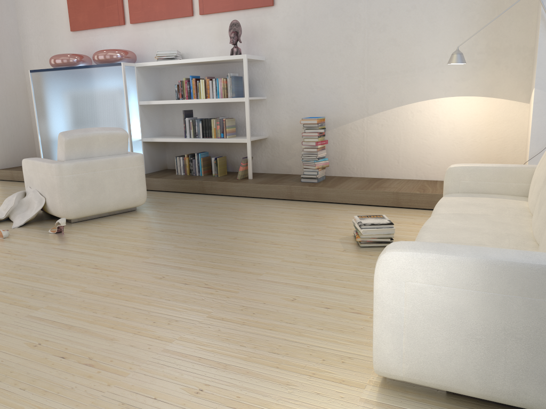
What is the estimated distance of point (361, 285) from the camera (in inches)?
108

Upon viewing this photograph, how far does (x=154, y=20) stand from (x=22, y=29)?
2594mm

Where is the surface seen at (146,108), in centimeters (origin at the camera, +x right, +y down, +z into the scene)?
(-163, -124, 613)

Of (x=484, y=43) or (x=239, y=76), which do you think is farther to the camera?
(x=239, y=76)

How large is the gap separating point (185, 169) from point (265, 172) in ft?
3.36

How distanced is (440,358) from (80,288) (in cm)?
212

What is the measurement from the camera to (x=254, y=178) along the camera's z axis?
5.55 metres

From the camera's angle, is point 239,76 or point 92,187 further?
point 239,76

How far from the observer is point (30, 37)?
7206 mm

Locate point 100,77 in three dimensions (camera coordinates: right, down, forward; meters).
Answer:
(-2.15, -1.58, 5.89)

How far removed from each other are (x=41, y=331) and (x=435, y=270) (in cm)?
188

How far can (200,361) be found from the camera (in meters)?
2.00

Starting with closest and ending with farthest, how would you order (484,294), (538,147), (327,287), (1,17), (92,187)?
1. (484,294)
2. (327,287)
3. (538,147)
4. (92,187)
5. (1,17)

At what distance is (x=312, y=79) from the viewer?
5401 millimetres

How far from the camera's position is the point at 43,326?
2.37 metres

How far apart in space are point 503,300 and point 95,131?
3.92 metres

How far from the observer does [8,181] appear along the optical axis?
23.1 feet

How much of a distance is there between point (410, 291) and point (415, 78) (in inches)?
151

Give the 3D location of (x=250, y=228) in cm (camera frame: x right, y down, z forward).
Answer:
(-19, 21, 402)

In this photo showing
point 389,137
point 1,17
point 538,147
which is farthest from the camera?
point 1,17

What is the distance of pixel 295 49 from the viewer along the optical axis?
5.42m

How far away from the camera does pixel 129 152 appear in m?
4.87
